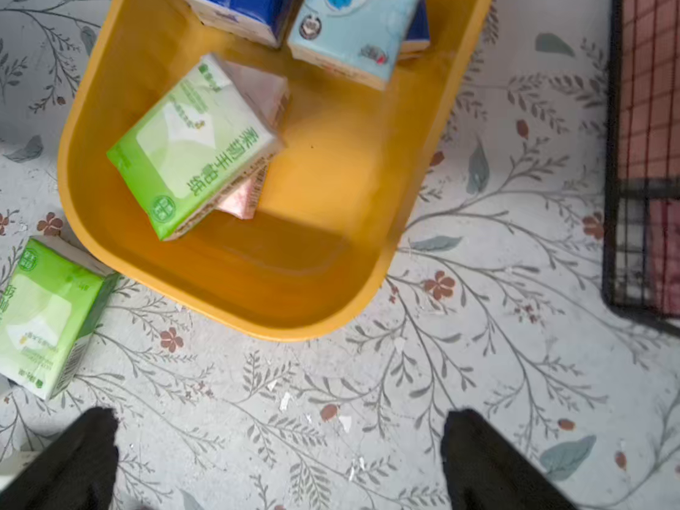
**Question:** Would it be a mistake to describe the light blue cartoon-printed packet at (353, 22) as being to the left of the lime green packet at (201, 139) in this photo?
**Answer:** yes

**Question:** Suppose the image is rotated 180 degrees. Which of the lime green packet at (201, 139) or the light blue cartoon-printed packet at (353, 22) would end up nearer the bottom edge?
**Answer:** the light blue cartoon-printed packet

**Question:** Sliding the light blue cartoon-printed packet at (353, 22) toward the lime green packet at (201, 139)? Push it left or right, as the camera sees it?
**Answer:** left

